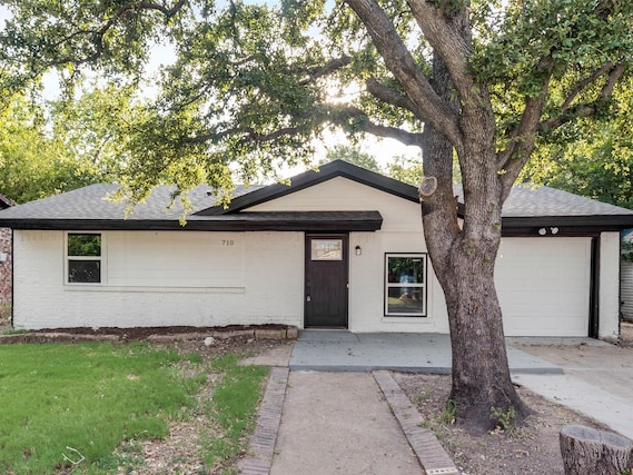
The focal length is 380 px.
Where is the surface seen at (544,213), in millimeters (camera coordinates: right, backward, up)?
(5068, -8398, 544)

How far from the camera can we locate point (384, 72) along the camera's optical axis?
23.3ft

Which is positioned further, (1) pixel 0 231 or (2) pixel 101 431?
(1) pixel 0 231

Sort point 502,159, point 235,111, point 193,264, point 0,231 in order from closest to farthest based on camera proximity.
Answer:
point 502,159, point 235,111, point 193,264, point 0,231

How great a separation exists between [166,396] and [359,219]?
4969 millimetres

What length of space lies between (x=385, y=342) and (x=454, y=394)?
3.61 meters

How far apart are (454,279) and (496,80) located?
2.28 m

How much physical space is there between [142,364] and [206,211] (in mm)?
3615

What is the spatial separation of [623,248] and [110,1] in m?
15.4

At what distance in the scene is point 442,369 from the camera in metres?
5.99

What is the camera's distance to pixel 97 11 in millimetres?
5555

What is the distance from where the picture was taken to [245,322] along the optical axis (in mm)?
8956

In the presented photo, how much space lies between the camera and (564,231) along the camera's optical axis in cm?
855

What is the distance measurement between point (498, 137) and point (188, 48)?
5.31m

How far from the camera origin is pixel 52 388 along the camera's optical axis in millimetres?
4919

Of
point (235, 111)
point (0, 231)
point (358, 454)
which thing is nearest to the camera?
point (358, 454)

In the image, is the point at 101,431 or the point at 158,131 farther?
the point at 158,131

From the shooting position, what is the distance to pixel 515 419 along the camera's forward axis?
3966mm

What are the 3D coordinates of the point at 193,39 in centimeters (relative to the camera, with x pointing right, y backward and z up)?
(-216, -662, 346)

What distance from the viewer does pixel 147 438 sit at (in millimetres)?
3723

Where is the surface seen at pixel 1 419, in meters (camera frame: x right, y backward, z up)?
(-3.28, -3.94, -1.90)

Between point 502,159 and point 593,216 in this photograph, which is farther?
point 593,216

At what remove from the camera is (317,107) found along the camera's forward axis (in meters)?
5.36
